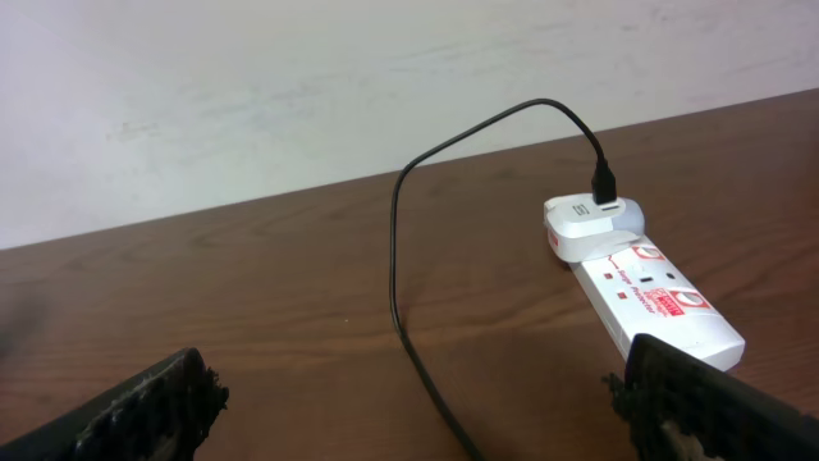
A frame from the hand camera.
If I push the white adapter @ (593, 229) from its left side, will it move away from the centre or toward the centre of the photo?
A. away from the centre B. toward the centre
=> A.
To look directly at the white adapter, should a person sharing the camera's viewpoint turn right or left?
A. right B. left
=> A.
